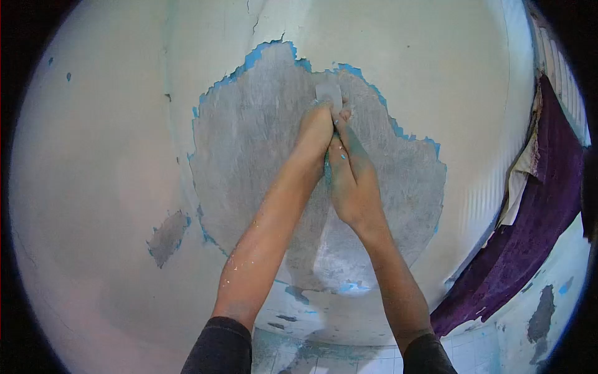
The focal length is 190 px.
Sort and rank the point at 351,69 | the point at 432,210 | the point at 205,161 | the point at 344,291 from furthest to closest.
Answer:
the point at 344,291
the point at 205,161
the point at 432,210
the point at 351,69

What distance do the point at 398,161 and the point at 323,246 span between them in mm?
290

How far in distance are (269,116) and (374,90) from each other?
0.194 meters

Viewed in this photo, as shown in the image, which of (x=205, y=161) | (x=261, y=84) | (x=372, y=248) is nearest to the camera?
(x=372, y=248)

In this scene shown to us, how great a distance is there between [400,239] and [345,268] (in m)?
0.193

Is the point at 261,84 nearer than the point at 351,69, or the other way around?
the point at 351,69

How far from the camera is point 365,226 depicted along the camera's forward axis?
0.695ft

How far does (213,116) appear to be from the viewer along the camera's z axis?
1.143ft

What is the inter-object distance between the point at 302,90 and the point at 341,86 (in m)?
0.066

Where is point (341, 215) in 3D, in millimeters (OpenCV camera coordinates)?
(43, 24, 215)

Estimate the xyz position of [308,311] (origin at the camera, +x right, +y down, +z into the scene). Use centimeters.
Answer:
(2.3, 54.1, 76.6)

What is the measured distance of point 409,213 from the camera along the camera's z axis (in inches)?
15.06

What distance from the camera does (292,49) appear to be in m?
0.253

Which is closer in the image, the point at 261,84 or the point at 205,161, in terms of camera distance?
the point at 261,84

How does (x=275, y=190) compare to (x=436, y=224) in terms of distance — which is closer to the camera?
(x=275, y=190)

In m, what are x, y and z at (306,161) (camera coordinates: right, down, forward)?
(0.003, -0.039, 0.231)

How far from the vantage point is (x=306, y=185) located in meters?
0.243

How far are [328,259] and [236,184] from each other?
324 mm

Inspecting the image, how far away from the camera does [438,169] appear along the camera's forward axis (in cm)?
31.5

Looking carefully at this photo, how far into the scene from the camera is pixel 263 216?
0.235 m

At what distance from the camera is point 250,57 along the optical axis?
0.891ft

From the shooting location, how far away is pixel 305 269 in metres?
0.565

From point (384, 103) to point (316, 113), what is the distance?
139 mm
